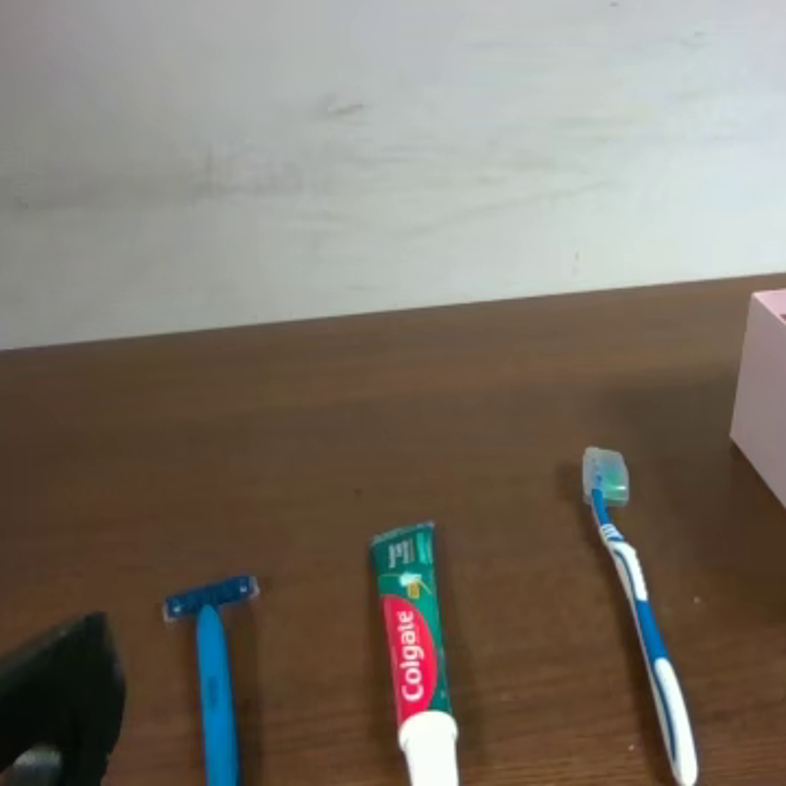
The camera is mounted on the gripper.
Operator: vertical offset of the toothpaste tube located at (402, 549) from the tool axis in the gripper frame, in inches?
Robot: Down 5.3in.
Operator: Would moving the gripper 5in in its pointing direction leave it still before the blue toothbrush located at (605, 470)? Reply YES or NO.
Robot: YES.
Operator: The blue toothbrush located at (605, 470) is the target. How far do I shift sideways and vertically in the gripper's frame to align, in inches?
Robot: Right 2.8in / down 5.0in.
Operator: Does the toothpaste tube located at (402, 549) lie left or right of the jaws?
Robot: Left.
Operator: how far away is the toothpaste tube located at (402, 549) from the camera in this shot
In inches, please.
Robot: Around 12.8in.
